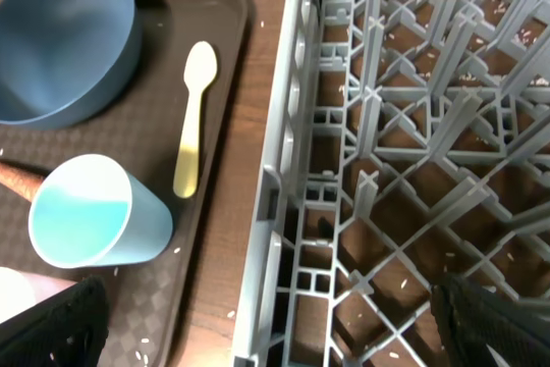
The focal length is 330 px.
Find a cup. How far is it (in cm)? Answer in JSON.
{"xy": [99, 218], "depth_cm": 26.3}
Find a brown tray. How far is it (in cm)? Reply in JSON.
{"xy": [132, 133], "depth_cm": 33.0}
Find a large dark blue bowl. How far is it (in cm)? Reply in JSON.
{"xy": [56, 47], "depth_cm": 39.1}
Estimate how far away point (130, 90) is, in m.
0.349
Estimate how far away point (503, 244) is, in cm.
23.1
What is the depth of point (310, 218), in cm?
26.2
